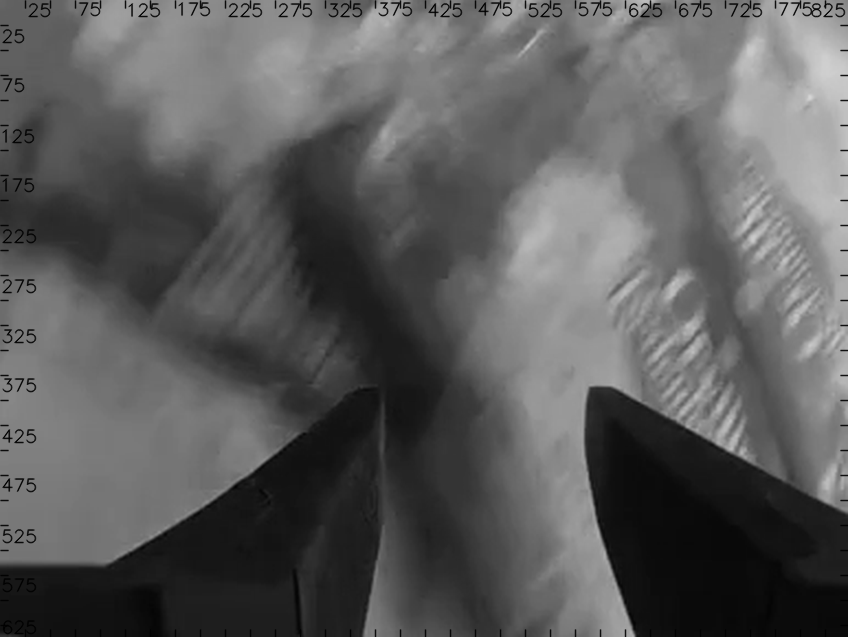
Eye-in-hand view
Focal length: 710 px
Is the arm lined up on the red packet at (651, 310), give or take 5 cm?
Yes.
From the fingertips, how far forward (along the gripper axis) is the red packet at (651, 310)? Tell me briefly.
Something like 4.1 cm.
